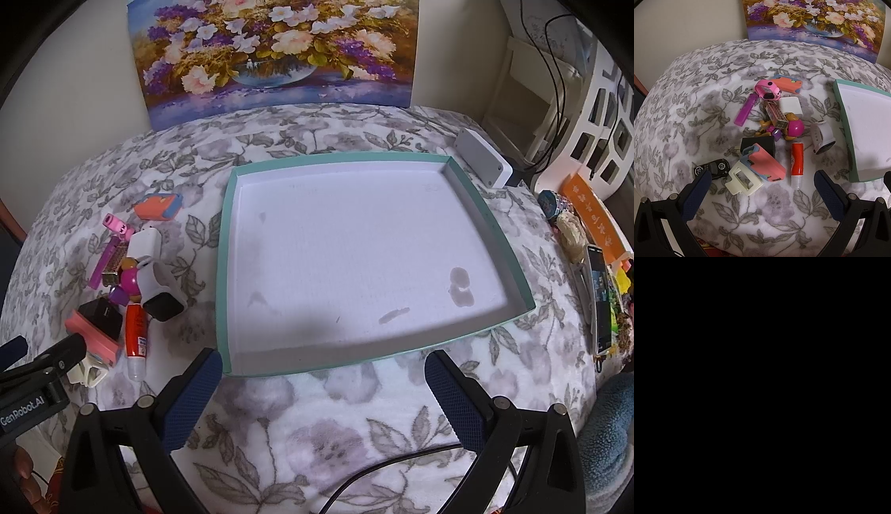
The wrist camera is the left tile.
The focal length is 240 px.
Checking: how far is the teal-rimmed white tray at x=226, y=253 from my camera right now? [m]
around 0.210 metres
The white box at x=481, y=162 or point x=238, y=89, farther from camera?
point x=238, y=89
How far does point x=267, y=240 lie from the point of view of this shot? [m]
around 0.239 metres
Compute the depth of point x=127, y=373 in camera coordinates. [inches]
around 6.8 inches
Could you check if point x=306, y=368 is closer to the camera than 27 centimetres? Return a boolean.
true
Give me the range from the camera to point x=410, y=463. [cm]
around 14.5 centimetres
